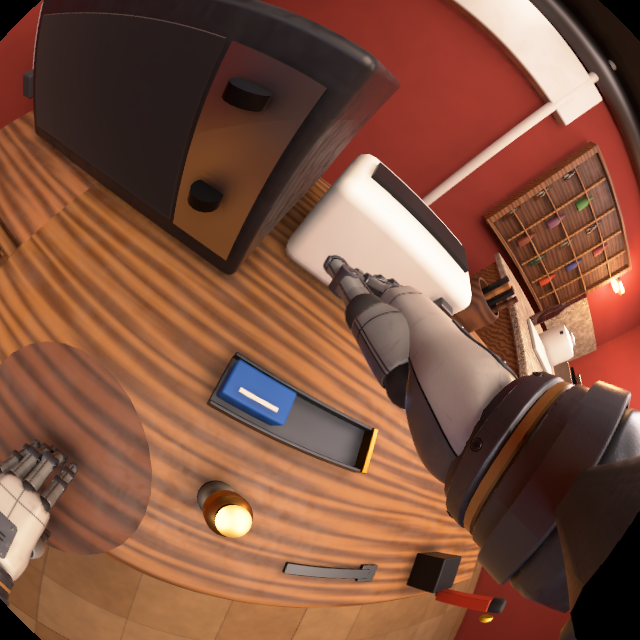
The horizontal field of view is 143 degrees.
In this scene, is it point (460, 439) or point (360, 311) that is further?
point (360, 311)

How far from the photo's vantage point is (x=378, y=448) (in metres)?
0.445

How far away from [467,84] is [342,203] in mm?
1705

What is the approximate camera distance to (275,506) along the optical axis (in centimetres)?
30.6

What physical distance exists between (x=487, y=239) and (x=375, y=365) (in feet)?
7.364

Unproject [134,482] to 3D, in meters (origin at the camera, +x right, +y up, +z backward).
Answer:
(-0.237, -0.208, -0.219)

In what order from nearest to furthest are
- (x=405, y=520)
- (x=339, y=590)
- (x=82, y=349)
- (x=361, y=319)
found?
(x=361, y=319) < (x=82, y=349) < (x=339, y=590) < (x=405, y=520)

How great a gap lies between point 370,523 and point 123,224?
70.0 centimetres

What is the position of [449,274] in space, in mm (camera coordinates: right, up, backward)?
(226, 79, -402)

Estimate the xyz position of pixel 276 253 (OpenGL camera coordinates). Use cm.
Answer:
(-8.6, 13.2, -49.2)

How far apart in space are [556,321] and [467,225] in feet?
5.060

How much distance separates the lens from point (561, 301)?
66.13 inches

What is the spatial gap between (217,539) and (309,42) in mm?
563

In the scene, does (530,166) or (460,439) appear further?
(530,166)

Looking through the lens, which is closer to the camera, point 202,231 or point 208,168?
point 208,168

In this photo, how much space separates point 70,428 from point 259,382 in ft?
0.915

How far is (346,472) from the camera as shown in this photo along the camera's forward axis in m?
0.390

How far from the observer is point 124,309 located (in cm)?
29.6

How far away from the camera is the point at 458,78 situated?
3.032ft

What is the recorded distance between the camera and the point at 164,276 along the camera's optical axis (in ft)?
1.144

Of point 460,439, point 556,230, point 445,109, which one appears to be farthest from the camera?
point 556,230

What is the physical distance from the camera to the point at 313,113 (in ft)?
0.585

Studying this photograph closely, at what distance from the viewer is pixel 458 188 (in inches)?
60.63
